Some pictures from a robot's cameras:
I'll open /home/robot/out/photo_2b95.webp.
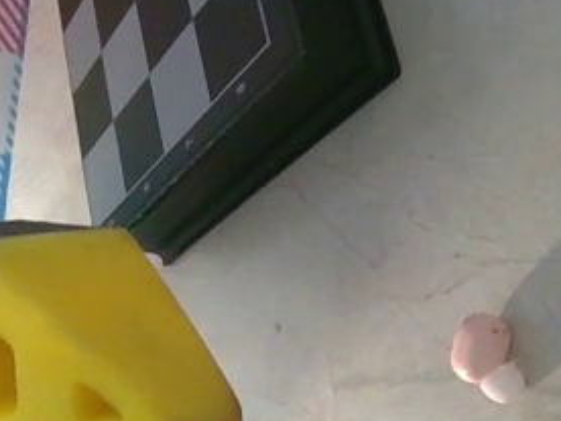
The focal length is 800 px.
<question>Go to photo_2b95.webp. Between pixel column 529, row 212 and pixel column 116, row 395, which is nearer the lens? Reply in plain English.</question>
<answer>That's pixel column 116, row 395.</answer>
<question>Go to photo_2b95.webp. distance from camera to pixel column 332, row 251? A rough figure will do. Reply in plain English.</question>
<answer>I'd estimate 317 mm.</answer>
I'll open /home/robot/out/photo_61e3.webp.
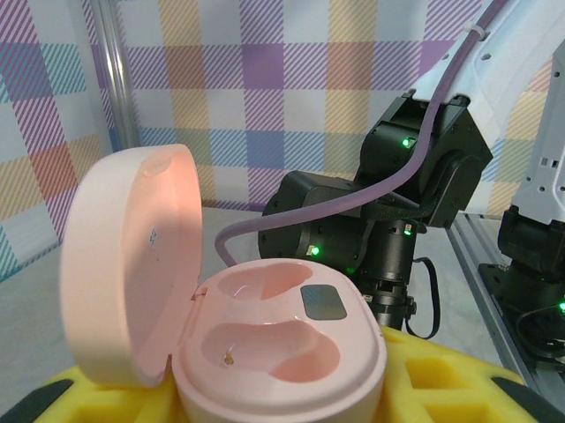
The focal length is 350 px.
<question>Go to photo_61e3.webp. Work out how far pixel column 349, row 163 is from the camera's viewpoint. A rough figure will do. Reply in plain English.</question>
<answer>The depth is 759 mm.</answer>
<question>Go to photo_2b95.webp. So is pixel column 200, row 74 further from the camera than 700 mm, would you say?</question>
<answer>No</answer>
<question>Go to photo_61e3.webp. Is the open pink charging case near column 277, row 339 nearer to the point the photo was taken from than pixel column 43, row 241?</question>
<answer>Yes</answer>
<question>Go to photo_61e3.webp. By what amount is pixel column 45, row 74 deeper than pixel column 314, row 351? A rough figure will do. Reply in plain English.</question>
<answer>It's 555 mm farther away.</answer>
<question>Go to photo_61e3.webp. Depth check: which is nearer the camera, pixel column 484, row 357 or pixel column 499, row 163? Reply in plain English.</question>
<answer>Should be pixel column 484, row 357.</answer>
